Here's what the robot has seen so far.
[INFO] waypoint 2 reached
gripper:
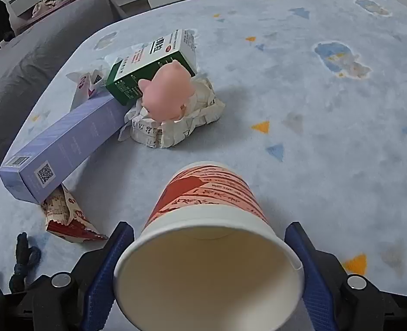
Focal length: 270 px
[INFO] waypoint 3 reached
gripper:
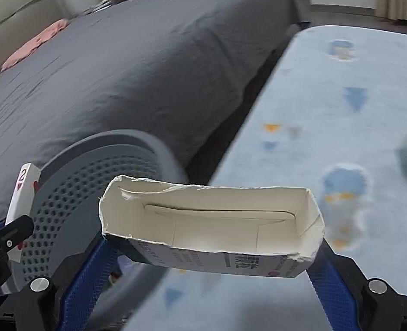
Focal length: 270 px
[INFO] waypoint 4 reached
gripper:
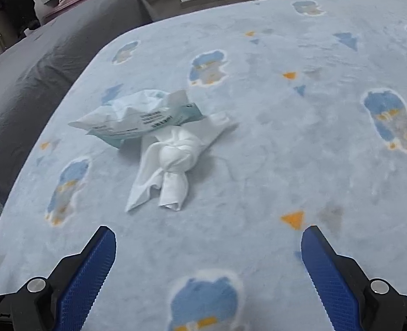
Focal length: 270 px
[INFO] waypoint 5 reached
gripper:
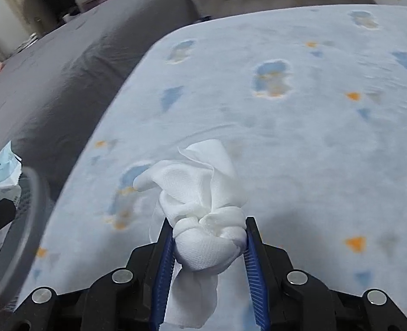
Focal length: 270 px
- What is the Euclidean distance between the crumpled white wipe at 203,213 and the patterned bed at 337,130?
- roughly 7.9 inches
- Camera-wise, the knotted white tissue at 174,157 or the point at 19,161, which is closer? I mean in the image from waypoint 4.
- the knotted white tissue at 174,157
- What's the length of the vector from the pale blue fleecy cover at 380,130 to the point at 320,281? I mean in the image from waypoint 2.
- roughly 6.6 inches
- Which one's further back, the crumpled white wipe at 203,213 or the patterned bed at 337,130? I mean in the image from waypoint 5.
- the patterned bed
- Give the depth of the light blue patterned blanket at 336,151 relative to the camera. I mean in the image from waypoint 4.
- roughly 7.9 inches
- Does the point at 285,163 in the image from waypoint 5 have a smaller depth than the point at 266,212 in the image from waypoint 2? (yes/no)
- no
